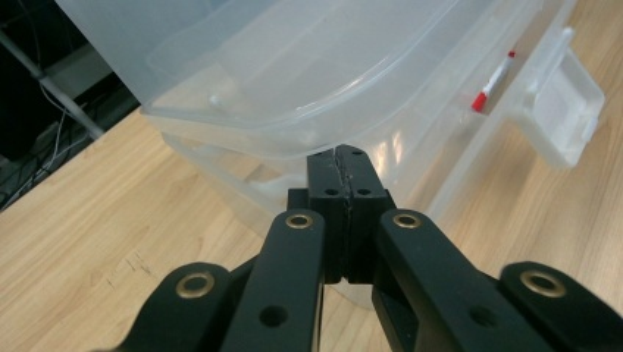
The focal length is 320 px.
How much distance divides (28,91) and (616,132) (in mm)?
2044

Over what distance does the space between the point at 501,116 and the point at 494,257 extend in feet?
0.312

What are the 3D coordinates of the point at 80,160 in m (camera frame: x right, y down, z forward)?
(-0.279, -0.019, 0.382)

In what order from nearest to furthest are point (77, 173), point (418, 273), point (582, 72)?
point (418, 273) → point (582, 72) → point (77, 173)

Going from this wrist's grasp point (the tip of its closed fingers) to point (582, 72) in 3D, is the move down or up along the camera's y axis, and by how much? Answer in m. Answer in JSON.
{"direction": "up", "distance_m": 0.067}

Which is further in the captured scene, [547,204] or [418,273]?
[547,204]

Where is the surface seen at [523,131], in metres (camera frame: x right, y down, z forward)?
(0.121, -0.026, 0.181)

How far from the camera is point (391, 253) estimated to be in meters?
0.071

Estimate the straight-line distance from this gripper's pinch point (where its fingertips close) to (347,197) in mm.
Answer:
22

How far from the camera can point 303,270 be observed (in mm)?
62

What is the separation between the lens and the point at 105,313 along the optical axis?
248 mm

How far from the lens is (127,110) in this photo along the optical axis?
1704 mm

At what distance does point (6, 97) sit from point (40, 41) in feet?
1.153

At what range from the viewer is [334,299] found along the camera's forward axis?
21.5 cm

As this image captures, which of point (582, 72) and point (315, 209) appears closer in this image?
point (315, 209)

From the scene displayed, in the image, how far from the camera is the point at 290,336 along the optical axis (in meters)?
0.047

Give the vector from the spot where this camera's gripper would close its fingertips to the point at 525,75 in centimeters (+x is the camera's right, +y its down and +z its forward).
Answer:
(10.6, -5.7, 6.1)

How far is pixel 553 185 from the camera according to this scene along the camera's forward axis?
23.3cm

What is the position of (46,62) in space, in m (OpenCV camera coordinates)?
(-1.224, -0.527, 1.459)

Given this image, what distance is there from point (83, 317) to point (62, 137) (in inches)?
71.90

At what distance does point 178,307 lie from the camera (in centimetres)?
5.4

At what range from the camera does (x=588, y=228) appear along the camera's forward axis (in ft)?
0.689

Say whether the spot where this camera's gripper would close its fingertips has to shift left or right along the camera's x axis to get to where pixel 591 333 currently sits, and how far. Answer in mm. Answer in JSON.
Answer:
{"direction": "right", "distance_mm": 33}

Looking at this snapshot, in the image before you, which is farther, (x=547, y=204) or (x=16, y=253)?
(x=16, y=253)

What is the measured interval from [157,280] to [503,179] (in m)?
0.284

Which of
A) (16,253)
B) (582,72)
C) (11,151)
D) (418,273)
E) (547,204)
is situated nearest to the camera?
(418,273)

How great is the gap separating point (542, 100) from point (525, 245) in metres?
0.095
